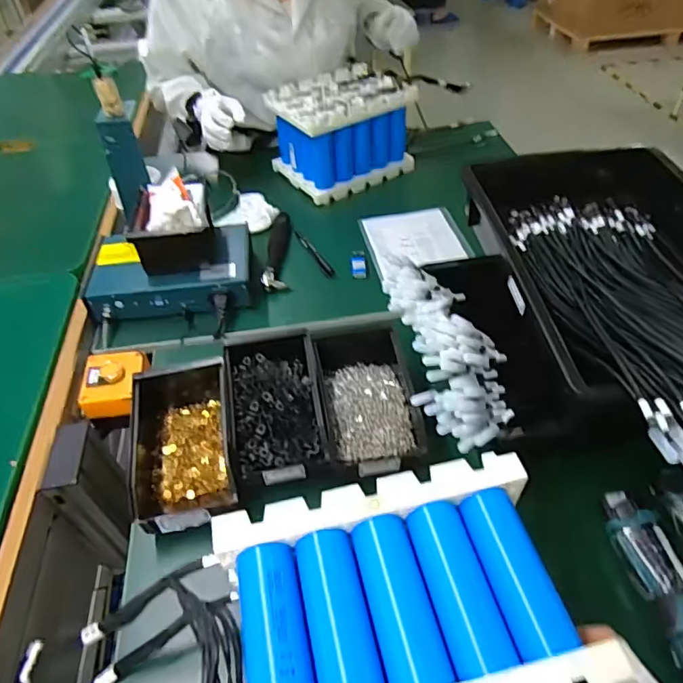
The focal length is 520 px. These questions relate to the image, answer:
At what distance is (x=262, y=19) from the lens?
3.123 ft

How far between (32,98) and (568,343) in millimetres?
1855

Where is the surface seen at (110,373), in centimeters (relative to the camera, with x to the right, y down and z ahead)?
(-28.8, 4.0, 64.4)

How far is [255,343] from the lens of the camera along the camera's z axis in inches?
25.50

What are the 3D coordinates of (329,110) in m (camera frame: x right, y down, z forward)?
(-0.021, -0.416, 0.927)

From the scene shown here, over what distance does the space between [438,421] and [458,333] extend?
0.09 metres

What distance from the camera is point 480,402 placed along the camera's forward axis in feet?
1.67

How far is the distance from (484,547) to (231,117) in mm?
795

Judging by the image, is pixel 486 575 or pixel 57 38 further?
pixel 57 38

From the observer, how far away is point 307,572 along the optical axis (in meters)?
0.36

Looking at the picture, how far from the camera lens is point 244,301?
0.76m

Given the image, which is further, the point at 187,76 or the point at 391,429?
the point at 187,76

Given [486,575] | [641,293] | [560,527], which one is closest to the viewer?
[486,575]

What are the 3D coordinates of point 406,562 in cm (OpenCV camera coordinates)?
(4.6, 15.6, 36.4)

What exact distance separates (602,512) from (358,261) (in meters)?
0.49

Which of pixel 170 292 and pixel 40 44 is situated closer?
pixel 170 292

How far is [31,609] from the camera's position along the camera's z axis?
0.51 metres

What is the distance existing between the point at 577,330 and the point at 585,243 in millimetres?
199

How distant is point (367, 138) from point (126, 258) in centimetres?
48.4

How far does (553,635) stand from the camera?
32.5cm

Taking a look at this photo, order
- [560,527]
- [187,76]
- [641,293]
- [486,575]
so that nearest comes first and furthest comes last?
[486,575] → [560,527] → [641,293] → [187,76]

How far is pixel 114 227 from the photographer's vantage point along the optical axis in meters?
0.89

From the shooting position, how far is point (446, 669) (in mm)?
317
